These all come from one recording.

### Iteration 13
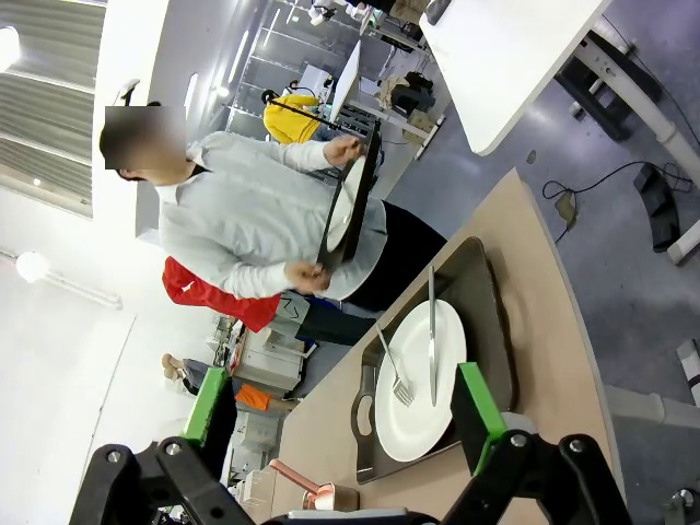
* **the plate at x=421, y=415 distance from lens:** 0.56 m
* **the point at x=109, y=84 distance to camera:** 3.13 m
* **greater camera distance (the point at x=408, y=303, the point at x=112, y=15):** the point at x=112, y=15

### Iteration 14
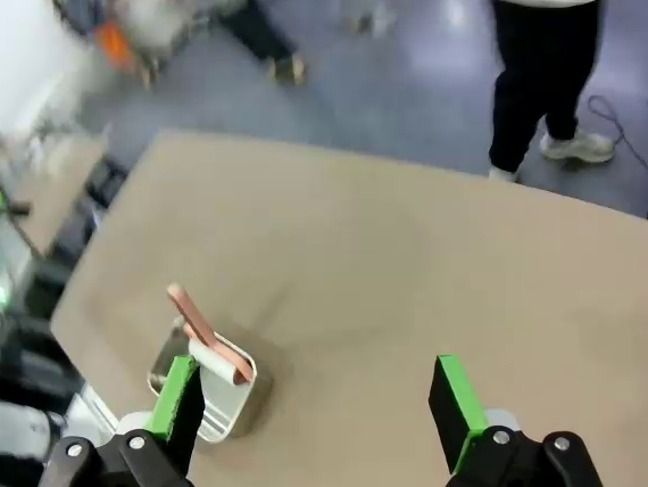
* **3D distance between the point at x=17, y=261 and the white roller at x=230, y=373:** 1.73 m
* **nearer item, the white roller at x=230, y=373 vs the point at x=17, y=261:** the white roller at x=230, y=373
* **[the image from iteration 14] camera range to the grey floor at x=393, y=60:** 2.08 m
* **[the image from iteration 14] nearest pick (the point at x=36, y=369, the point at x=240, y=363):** the point at x=240, y=363
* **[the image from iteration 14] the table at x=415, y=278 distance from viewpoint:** 0.51 m
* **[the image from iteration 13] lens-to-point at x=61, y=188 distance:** 4.35 m
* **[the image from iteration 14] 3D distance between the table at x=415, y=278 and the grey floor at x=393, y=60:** 1.90 m
